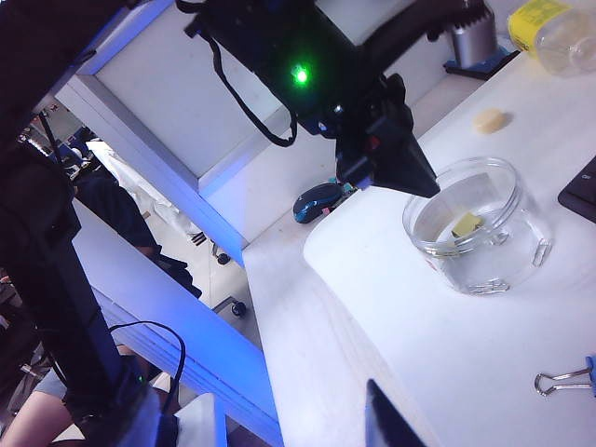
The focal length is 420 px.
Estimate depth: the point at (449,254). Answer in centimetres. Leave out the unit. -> 35.1
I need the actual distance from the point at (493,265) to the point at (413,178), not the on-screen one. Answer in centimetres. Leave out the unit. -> 12.1
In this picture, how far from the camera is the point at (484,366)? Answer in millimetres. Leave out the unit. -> 307
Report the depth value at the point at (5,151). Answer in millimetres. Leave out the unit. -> 321
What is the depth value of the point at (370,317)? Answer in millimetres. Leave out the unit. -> 415
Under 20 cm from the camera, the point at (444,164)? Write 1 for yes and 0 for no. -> 0
